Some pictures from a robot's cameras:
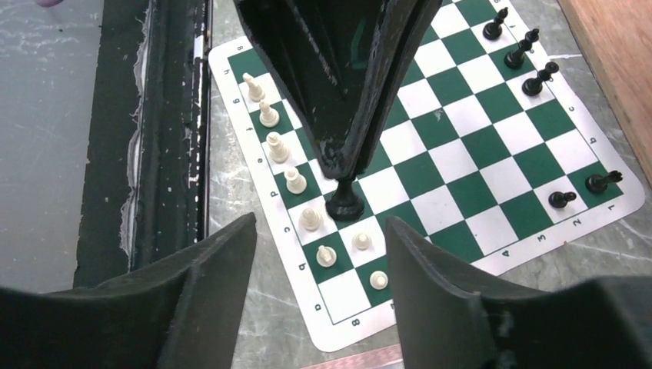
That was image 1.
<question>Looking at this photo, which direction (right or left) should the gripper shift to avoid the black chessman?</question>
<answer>Left</answer>
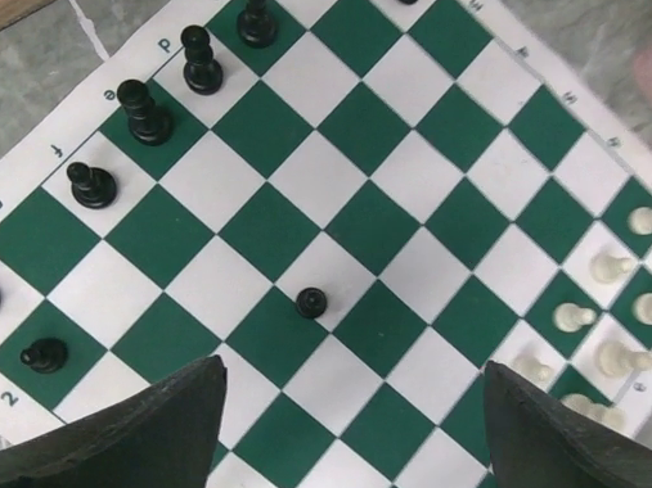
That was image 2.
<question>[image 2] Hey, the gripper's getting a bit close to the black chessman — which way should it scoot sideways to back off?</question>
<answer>Right</answer>
